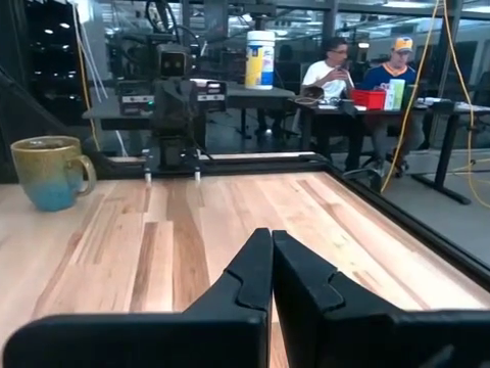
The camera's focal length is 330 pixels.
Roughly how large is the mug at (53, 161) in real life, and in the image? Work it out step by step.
Real size ≈ 13.1 cm
Opposite edges: (47, 136), (65, 208)
Apparent size = √((65 − 47)² + (208 − 136)²) = 74 px
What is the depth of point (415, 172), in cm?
358.6
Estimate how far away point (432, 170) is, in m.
3.585
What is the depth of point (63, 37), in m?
3.208
